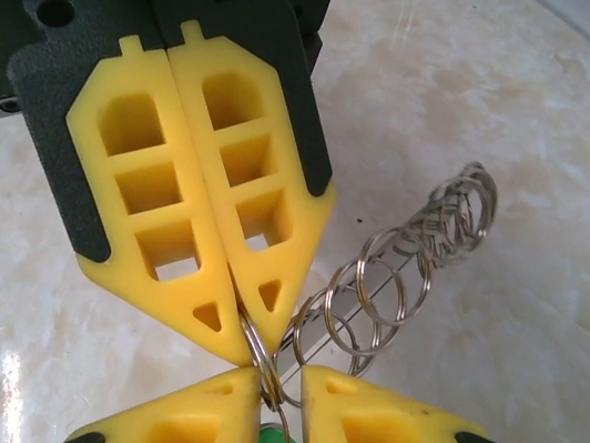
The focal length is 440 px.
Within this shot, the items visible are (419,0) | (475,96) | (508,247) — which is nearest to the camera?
(508,247)

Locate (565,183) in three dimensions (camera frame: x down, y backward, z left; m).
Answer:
(-0.032, -0.371, -0.227)

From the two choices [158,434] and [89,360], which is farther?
[89,360]

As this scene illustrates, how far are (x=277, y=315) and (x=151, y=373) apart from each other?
0.20 m

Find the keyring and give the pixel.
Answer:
(368, 290)

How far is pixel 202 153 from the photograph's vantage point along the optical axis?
0.08 meters

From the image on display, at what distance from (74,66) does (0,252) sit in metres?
0.28

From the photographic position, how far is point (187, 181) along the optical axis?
80mm

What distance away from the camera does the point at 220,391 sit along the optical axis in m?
0.08

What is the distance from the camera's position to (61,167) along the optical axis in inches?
2.92

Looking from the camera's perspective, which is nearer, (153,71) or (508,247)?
(153,71)

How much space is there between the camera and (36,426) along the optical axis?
0.23 m

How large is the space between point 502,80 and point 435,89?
0.253ft

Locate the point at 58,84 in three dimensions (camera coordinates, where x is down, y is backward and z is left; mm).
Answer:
(-24, -73, 41)

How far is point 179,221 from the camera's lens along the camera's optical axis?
0.08 m

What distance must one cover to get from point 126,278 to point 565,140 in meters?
0.43

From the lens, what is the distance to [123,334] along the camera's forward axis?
267 mm

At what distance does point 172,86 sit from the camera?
7.9 cm
